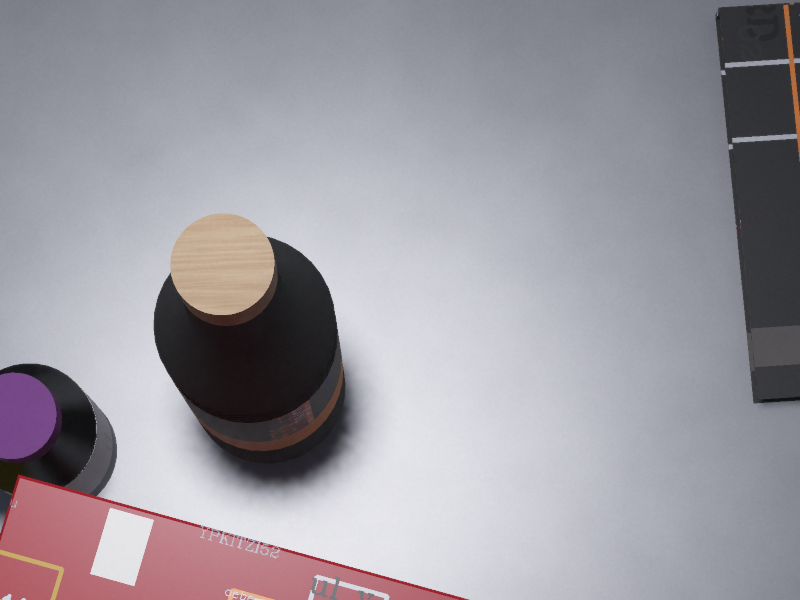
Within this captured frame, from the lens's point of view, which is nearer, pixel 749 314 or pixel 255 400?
pixel 255 400

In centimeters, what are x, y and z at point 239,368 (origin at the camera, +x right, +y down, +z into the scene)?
(-5.0, 2.2, 69.2)

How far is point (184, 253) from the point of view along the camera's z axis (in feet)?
2.078

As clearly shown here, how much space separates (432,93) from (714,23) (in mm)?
118

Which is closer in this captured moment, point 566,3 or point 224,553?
point 224,553

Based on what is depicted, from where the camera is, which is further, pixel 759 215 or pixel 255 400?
pixel 759 215

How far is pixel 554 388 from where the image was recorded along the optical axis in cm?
85.9

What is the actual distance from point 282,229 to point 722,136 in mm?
179

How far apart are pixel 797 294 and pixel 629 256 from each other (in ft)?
0.220

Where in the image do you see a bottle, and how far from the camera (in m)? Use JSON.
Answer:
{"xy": [250, 340], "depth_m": 0.673}

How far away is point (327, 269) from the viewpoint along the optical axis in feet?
2.849

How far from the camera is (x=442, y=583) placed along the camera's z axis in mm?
845

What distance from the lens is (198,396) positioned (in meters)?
0.716

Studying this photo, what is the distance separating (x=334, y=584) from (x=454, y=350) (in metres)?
0.307

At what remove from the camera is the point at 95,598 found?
22.12 inches

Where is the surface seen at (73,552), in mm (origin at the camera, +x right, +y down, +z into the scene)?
(-84, 65, 564)

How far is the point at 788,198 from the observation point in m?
0.863

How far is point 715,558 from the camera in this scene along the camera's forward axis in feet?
2.778
